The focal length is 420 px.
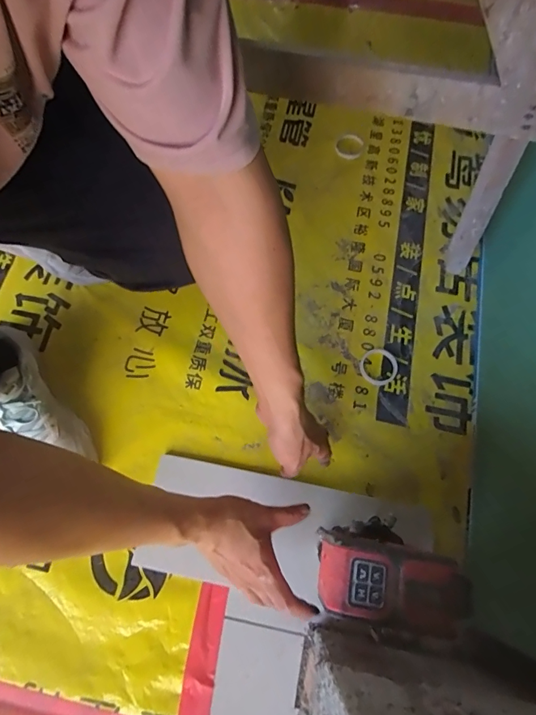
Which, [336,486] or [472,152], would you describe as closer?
[336,486]

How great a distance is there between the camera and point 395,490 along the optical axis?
1.975 feet

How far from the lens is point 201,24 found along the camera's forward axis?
0.774ft

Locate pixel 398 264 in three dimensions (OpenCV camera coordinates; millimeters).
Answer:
(228, -163, 727)

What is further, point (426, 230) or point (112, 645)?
point (426, 230)

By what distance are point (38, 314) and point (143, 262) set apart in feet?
1.23

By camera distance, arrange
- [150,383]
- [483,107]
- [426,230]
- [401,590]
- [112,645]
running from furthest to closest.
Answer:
1. [426,230]
2. [150,383]
3. [112,645]
4. [483,107]
5. [401,590]

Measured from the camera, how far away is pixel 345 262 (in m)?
0.73

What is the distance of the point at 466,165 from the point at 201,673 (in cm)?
92.6

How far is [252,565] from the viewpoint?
0.42 metres

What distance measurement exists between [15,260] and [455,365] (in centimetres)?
76.4

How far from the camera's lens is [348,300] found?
0.70 m

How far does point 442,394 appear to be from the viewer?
2.131 feet

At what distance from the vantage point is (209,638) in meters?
0.54

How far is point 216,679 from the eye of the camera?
52.7 centimetres

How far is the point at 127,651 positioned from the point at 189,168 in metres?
0.58

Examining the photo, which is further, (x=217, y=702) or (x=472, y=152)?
(x=472, y=152)

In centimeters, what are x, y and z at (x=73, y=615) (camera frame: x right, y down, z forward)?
(-25.5, 33.9, 54.7)

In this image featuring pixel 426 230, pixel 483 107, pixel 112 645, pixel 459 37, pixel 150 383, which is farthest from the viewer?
pixel 459 37

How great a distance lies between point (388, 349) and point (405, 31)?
2.460 ft

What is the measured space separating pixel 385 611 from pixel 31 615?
46.6cm

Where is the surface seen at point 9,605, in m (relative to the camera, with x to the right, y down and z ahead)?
(-0.342, 0.329, 0.551)

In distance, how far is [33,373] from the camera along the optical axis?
1.891ft
